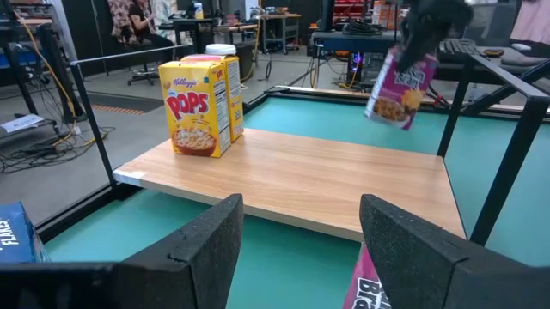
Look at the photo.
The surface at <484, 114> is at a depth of 64 cm.
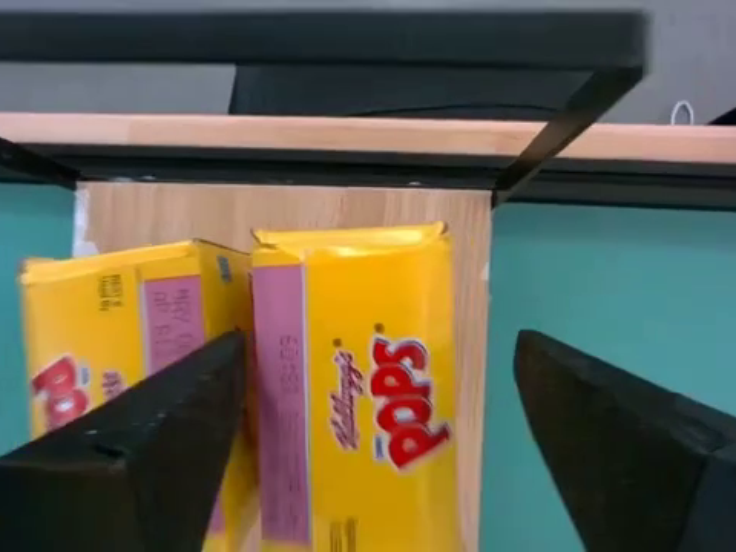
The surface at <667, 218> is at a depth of 26 cm.
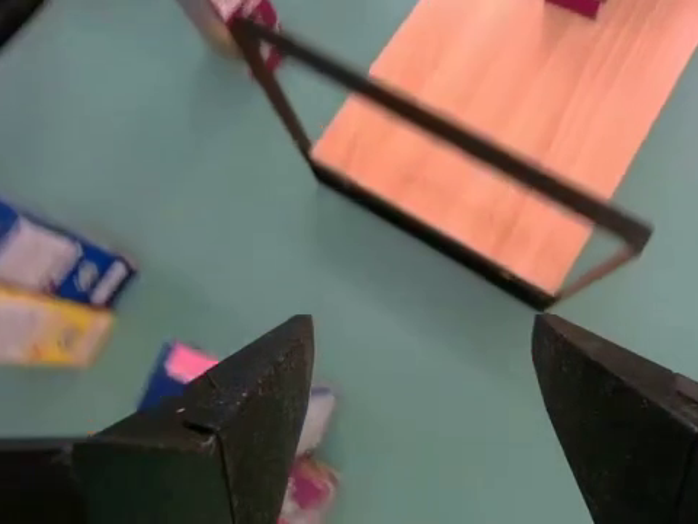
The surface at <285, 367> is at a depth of 8 cm.
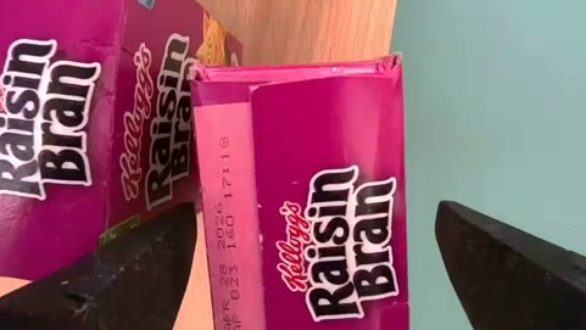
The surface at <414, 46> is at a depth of 23 cm.
